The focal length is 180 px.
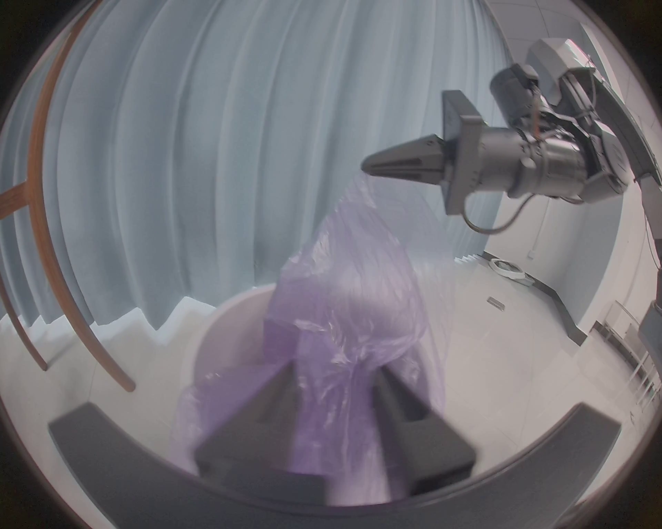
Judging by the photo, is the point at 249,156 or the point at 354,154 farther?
the point at 354,154

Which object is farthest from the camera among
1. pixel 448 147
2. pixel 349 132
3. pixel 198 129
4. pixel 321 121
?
pixel 349 132

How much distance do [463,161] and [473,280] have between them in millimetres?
1282

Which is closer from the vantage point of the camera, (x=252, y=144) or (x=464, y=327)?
(x=252, y=144)

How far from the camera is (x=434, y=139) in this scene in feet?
0.38

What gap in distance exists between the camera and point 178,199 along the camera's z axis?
302 mm

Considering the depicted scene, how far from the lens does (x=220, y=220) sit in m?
0.33

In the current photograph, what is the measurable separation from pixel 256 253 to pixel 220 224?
0.15 metres

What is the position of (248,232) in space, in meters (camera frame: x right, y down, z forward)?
(-0.213, -0.083, 0.434)

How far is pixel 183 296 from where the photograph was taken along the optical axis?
0.42 meters

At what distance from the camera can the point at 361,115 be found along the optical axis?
40.3 cm

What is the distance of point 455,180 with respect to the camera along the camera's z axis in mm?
119

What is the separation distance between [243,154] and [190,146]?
0.378 feet

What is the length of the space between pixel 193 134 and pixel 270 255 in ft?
1.11

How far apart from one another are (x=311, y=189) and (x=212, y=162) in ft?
0.74

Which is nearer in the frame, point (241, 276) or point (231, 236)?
point (231, 236)

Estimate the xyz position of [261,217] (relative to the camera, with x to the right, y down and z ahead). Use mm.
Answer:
(-178, -123, 436)

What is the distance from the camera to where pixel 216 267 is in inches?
14.90

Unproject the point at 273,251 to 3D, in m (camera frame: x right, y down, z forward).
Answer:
(-0.152, -0.034, 0.467)

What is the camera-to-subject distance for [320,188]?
1.628 ft

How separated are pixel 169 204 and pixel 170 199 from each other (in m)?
0.01

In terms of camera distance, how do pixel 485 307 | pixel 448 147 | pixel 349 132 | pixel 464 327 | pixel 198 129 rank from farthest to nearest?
pixel 485 307 → pixel 464 327 → pixel 349 132 → pixel 198 129 → pixel 448 147

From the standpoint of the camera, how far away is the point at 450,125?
95 millimetres
